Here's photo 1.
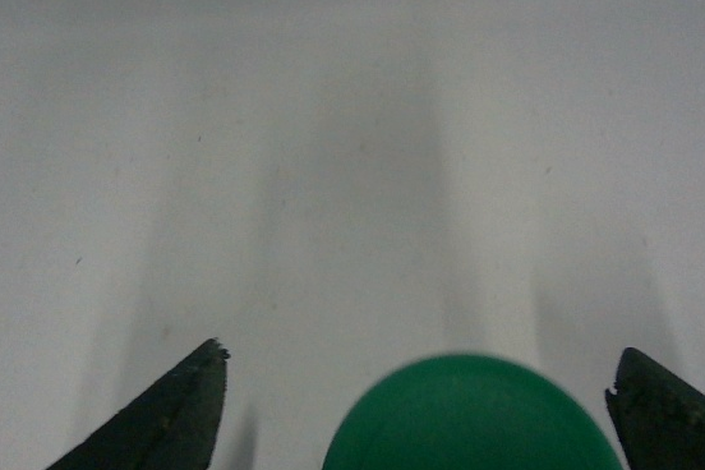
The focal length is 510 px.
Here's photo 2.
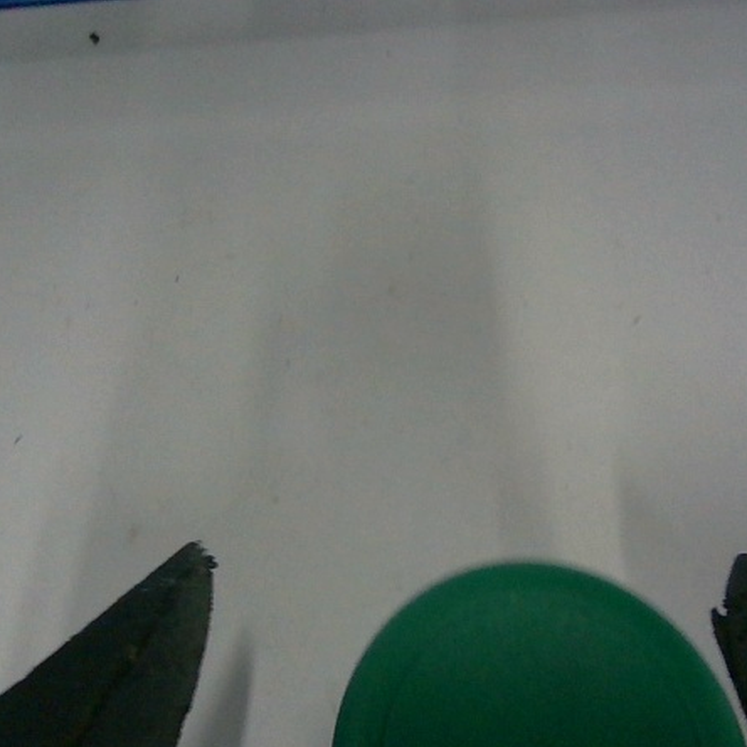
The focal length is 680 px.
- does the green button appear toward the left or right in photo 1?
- right
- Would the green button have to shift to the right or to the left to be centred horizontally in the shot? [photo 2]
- left
